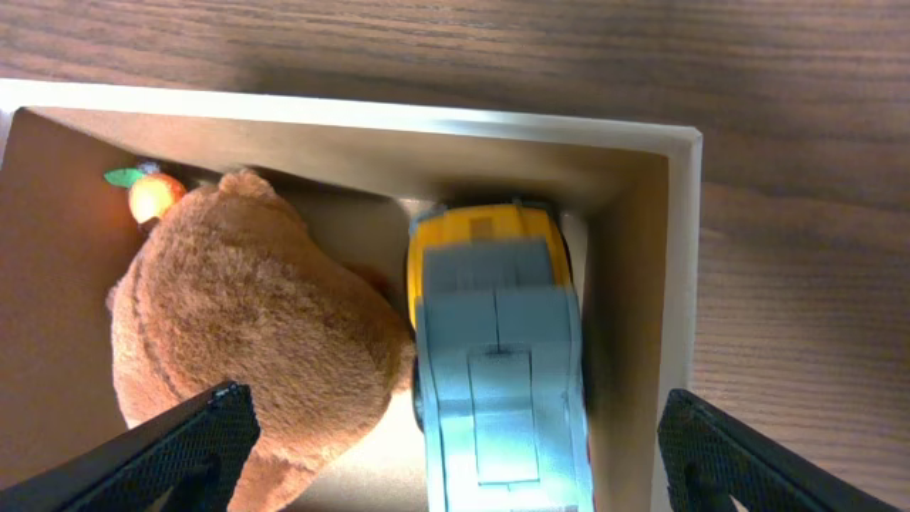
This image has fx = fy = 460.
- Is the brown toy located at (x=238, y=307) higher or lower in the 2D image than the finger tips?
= higher
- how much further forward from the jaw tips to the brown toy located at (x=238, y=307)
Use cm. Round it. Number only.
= 4
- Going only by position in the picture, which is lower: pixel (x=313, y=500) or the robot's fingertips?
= pixel (x=313, y=500)
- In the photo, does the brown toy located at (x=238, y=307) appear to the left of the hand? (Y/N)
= Y
